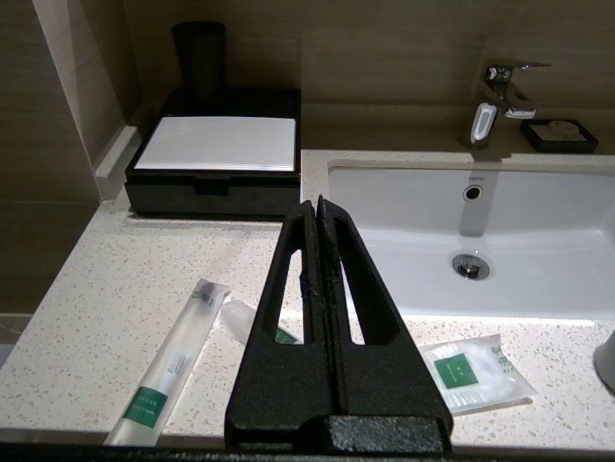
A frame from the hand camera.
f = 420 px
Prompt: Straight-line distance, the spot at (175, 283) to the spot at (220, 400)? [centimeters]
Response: 14.8 cm

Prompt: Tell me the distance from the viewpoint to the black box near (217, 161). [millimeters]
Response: 511 mm

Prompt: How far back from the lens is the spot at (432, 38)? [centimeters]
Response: 65.6 cm

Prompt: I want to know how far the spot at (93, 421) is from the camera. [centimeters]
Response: 33.0 cm

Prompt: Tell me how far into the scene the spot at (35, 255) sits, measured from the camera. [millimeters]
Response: 617 mm

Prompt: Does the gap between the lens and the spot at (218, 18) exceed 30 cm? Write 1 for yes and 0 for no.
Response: 1

